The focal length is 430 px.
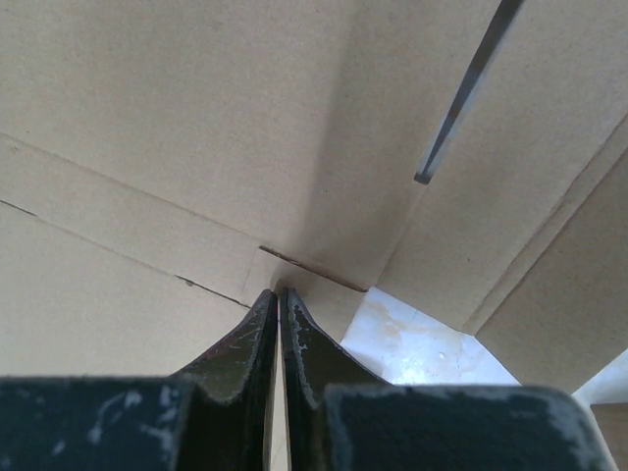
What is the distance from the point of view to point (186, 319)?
16.8 centimetres

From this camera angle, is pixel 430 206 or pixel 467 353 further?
pixel 467 353

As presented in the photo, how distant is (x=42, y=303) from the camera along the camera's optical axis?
0.601ft

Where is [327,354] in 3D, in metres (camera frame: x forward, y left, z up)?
(0.088, -0.003, -0.025)

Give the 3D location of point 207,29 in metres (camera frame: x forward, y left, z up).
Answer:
(0.116, 0.030, 0.057)

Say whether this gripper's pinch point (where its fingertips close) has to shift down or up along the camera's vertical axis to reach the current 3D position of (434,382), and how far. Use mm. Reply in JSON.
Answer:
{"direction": "down", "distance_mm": 32}

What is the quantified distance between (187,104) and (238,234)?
0.146 ft

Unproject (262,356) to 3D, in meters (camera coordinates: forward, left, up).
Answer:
(0.087, 0.011, -0.025)

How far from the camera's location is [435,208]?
0.125 m

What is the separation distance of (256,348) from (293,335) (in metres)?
0.012

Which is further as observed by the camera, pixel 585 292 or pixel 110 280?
pixel 110 280

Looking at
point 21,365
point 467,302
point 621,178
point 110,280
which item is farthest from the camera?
point 21,365

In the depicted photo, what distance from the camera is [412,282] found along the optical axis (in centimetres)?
13.8

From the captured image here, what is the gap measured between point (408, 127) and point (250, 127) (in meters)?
0.046

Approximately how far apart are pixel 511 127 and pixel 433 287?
5.3 centimetres

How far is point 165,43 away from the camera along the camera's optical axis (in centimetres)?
12.0

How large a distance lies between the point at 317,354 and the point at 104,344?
0.139m

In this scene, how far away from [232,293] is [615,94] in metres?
0.127

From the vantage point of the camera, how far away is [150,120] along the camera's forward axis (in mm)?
132

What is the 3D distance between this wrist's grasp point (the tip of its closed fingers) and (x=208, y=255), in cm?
3.0

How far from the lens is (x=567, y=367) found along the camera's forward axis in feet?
0.443

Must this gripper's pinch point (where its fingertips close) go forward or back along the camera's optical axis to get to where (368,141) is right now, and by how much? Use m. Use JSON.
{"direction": "back", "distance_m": 0.028}

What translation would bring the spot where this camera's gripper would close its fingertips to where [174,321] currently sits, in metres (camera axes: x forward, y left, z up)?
(0.021, 0.045, -0.014)

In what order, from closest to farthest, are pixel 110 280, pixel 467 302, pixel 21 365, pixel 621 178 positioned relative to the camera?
1. pixel 621 178
2. pixel 467 302
3. pixel 110 280
4. pixel 21 365

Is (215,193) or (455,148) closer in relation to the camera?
(455,148)

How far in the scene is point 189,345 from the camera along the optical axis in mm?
174

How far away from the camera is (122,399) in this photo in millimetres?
31
